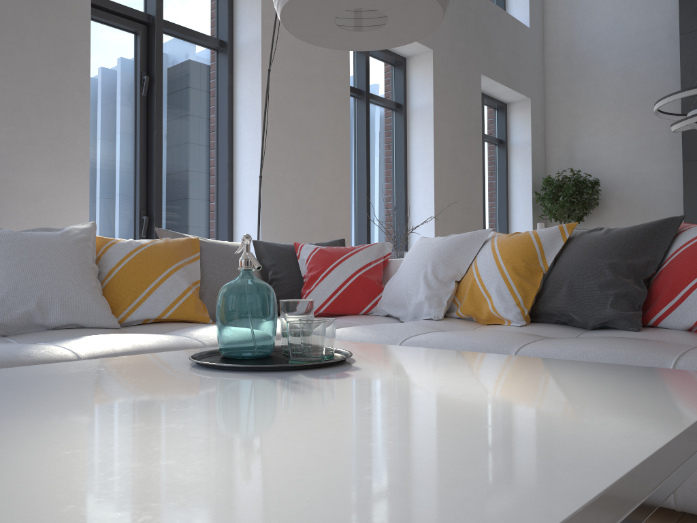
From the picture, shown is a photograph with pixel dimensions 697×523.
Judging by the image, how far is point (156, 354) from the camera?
135 centimetres

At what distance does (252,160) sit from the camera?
4.58 metres

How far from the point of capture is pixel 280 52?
4677mm

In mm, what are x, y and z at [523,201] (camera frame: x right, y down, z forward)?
(2321, -801, 8024)

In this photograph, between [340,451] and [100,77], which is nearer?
[340,451]

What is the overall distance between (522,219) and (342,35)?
6376mm

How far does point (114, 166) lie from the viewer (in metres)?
4.14

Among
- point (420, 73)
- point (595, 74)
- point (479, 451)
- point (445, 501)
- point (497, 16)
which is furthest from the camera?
point (595, 74)

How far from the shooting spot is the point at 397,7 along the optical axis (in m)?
1.89

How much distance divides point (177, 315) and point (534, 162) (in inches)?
259

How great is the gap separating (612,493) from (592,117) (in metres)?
8.25

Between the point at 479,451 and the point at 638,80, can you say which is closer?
the point at 479,451

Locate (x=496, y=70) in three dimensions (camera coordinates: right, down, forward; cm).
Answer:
(179, -231, 730)

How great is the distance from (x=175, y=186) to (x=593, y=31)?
6153 mm

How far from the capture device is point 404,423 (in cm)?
68

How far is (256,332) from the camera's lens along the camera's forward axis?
124 centimetres

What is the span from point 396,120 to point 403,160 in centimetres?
45

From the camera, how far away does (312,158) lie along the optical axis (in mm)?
4912

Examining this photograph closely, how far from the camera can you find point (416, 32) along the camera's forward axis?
208 centimetres

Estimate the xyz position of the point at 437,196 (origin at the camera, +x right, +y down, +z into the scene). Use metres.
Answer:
(0.92, -0.67, 6.26)

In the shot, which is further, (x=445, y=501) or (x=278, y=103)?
(x=278, y=103)

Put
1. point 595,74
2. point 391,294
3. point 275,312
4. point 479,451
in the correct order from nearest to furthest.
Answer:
point 479,451 < point 275,312 < point 391,294 < point 595,74

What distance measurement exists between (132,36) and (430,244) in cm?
284
